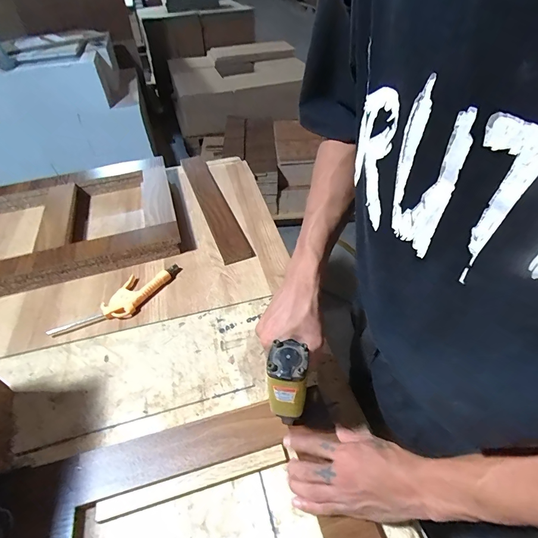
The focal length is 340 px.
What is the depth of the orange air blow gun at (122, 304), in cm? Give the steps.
Edges: (46, 333), (182, 269)
Real size: about 28.0 cm
Size in pixels = sqrt((182 - 46)^2 + (333 - 269)^2) = 150 px
Distance from the camera = focal length * real size / size in pixels = 340 * 28.0 / 150 = 63.5 cm
